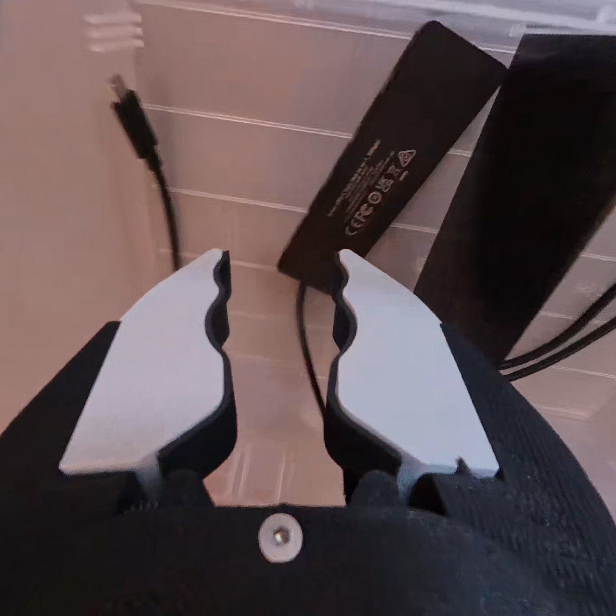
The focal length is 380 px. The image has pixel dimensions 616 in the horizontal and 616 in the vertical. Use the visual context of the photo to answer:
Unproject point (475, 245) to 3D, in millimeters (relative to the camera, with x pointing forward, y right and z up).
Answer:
(129, 56, 22)

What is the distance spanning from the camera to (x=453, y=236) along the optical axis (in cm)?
14.9

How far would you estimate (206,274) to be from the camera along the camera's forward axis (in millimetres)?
108

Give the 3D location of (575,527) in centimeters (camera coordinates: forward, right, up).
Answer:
(6.1, 3.9, -3.2)

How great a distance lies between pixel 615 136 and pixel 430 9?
76 mm

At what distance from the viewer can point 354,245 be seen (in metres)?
0.163

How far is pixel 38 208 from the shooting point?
0.175 m

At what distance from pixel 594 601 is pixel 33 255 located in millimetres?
244

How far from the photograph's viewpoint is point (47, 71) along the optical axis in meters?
0.135

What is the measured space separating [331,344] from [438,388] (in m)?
0.139

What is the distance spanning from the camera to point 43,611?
44 millimetres

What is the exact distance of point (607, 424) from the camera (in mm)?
232

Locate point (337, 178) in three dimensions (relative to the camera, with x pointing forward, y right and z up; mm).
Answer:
(144, 11, 51)

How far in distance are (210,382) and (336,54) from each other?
0.119m

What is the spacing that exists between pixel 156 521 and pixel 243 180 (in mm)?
136

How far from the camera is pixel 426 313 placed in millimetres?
99

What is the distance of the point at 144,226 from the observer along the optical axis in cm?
17.6

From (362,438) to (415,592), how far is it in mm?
25
